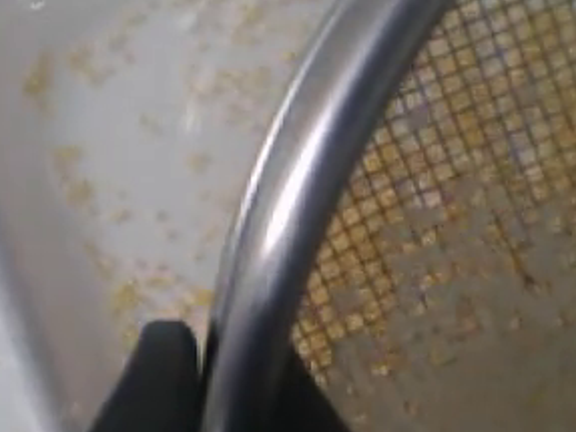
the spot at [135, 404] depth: 0.095 metres
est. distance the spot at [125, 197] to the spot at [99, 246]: 0.010 metres
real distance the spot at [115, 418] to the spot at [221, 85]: 0.097 metres
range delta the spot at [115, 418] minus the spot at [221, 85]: -0.087 metres
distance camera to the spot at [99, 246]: 0.183 metres
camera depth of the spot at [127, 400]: 0.096 metres
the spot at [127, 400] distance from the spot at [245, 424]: 0.012 metres
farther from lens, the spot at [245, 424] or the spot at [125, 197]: the spot at [125, 197]
